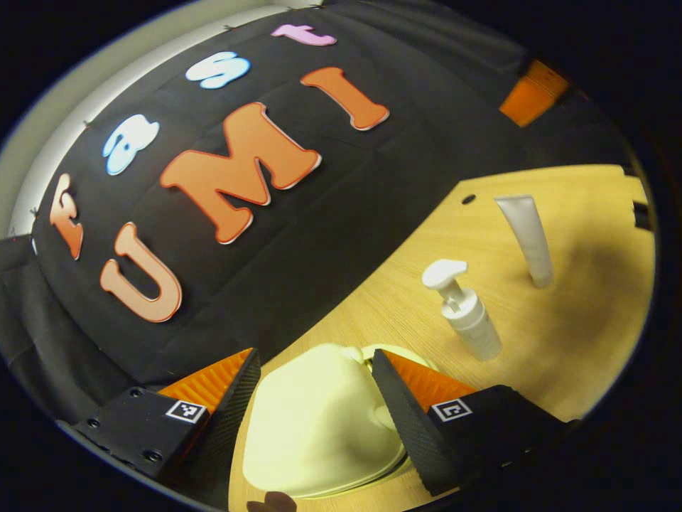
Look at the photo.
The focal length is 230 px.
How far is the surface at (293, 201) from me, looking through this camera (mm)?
611 mm, roughly.

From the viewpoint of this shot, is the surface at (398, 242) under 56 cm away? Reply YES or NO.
NO

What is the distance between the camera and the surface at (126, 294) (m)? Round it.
The camera is 0.51 m from the surface at (126, 294).

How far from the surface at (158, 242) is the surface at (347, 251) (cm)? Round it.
They're about 58 cm apart.

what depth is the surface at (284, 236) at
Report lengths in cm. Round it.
63 cm or so.

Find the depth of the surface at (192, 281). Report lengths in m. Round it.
Around 0.57 m.

